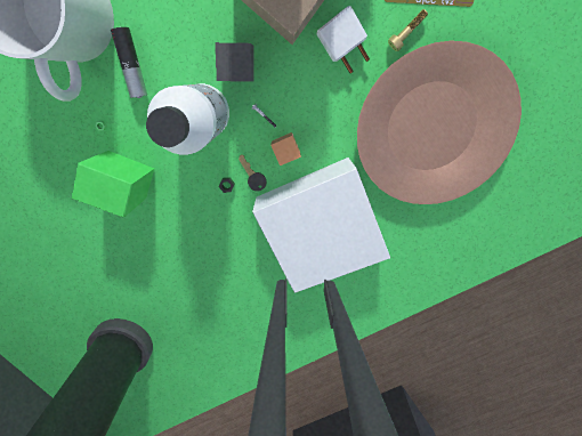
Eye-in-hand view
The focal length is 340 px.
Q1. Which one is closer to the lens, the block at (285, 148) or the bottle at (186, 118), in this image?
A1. The bottle

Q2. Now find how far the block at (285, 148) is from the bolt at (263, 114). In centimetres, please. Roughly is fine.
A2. 5 cm

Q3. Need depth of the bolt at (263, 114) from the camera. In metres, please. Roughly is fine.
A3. 0.37 m

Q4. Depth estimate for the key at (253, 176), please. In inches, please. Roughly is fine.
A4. 16 in

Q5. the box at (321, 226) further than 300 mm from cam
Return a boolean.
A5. True

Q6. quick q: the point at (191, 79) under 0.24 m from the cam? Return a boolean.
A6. False

